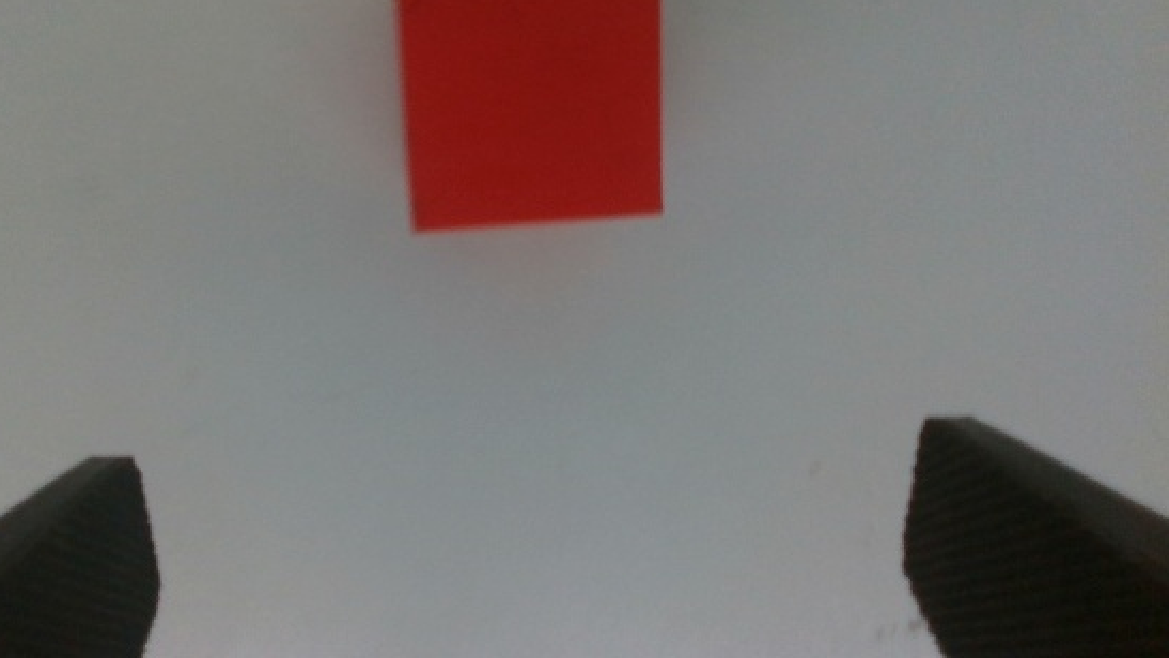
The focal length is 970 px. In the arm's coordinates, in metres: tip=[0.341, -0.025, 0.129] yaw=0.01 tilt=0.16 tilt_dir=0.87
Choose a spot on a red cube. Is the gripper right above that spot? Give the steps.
Red cube: at (528, 86)
Going straight down, the gripper lands at: (451, 280)
Error right in the image ≈ 0.013 m
Error up in the image ≈ 0.049 m
Image right, in the arm's axes = (cos(yaw), sin(yaw)) = (cos(0.01), sin(0.01)) = (1.000, 0.010)
Image up, in the arm's axes = (-sin(yaw), cos(yaw)) = (-0.010, 1.000)
Move = error right × image right + error up × image up = 0.013 × (1.000, 0.010) + 0.049 × (-0.010, 1.000) = (0.013, 0.049) m
New position = tip + move = (0.341, -0.025) + (0.013, 0.049) = (0.354, 0.024) m
Distance to move = √(0.013² + 0.049²) = 0.051 m
Lined up (within 0.02 m)? 0.051 ≥ 0.02, so no
